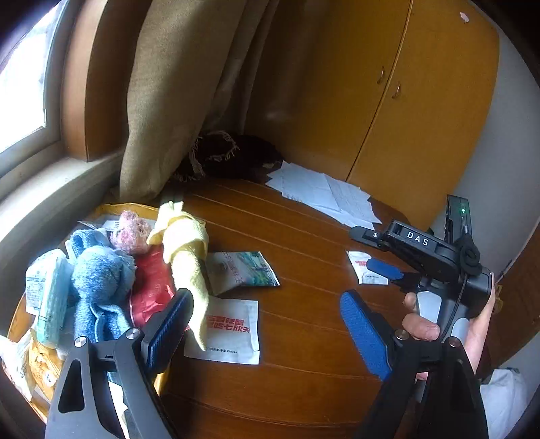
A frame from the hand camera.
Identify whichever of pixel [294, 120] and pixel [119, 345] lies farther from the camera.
pixel [294, 120]
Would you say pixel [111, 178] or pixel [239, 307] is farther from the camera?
pixel [111, 178]
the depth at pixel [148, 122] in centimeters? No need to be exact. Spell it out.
twenty-three centimetres
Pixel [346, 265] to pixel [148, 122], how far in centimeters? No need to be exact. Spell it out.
forty centimetres
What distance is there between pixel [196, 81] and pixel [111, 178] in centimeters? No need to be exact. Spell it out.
twenty-two centimetres
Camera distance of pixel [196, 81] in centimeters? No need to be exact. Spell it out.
twenty-six centimetres
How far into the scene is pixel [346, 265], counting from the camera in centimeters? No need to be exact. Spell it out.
thirty-five centimetres
